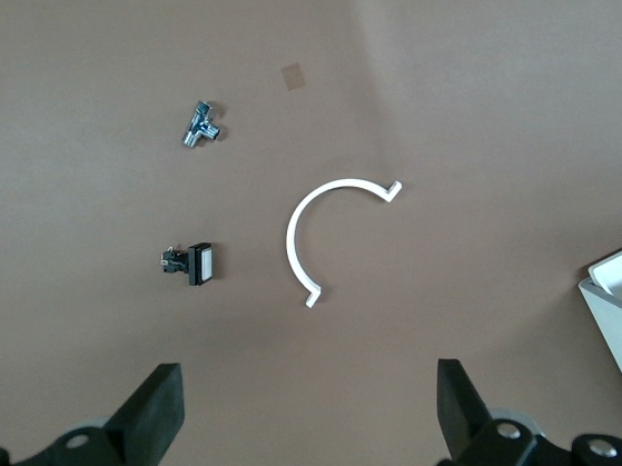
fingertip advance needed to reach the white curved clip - 15 inches
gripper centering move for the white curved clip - 3 inches right, 2 inches up
